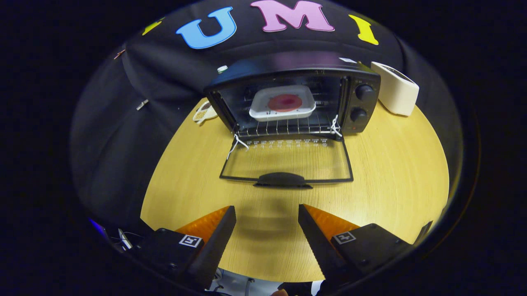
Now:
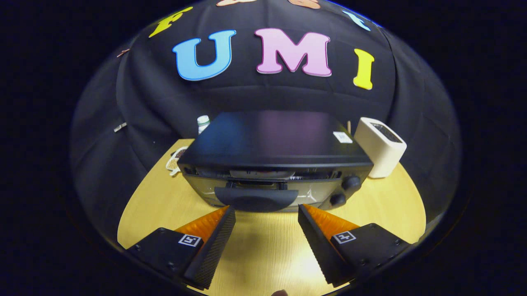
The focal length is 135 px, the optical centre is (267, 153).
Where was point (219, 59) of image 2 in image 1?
[224, 28]
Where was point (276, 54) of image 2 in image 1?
[277, 17]
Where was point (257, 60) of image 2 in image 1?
[261, 23]
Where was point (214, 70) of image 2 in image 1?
[223, 36]
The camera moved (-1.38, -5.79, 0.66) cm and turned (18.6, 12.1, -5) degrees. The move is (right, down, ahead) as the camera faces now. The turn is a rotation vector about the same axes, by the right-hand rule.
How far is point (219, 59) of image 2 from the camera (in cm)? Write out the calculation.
Match in image 1: (224, 28)
Lens distortion: too large to triangulate
Depth by eye ≈ 48.8 cm
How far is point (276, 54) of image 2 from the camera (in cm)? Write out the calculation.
Match in image 1: (277, 17)
Lens distortion: too large to triangulate
Depth by eye ≈ 48.8 cm
